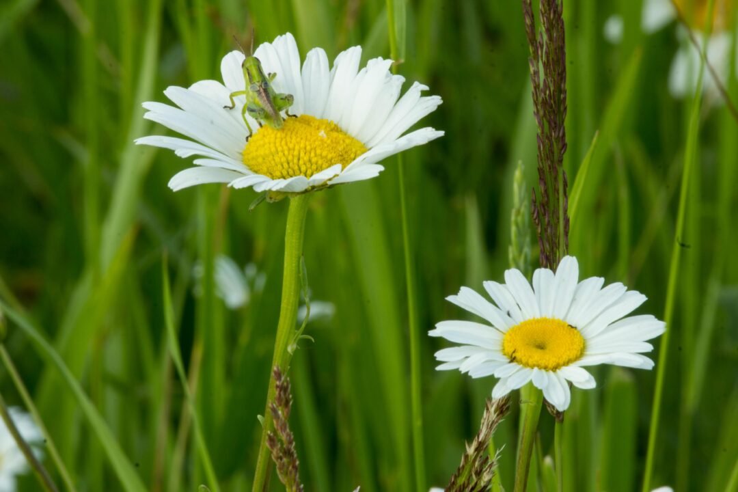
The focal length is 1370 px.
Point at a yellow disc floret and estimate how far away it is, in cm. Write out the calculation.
Location: (301, 148)
Opposite edges: (242, 154), (361, 142)
Size in pixels = √((361 - 242)² + (154 - 142)²) = 120 px
Physical size ≈ 1.8 cm
Depth = focal length × physical size / size in pixels = 1370 × 1.8 / 120 = 20.6 cm
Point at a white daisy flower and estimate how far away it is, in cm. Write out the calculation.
Location: (304, 141)
Opposite edges: (136, 141), (439, 103)
Size in pixels = √((439 - 136)² + (141 - 103)²) = 305 px
Physical size ≈ 4.8 cm
Depth = focal length × physical size / size in pixels = 1370 × 4.8 / 305 = 21.6 cm
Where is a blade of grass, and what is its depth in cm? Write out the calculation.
Location: (581, 181)
Opposite edges: (572, 228), (596, 131)
Size in pixels = √((596 - 572)² + (228 - 131)²) = 100 px
Physical size ≈ 1.6 cm
Depth = focal length × physical size / size in pixels = 1370 × 1.6 / 100 = 21.9 cm
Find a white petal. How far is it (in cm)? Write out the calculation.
Location: (184, 147)
Opposite edges: (136, 139), (240, 161)
Size in pixels = √((240 - 136)² + (161 - 139)²) = 106 px
Physical size ≈ 1.5 cm
Depth = focal length × physical size / size in pixels = 1370 × 1.5 / 106 = 19.4 cm
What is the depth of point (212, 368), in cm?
29.3
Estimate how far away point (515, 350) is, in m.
0.190
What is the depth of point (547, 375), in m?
0.185
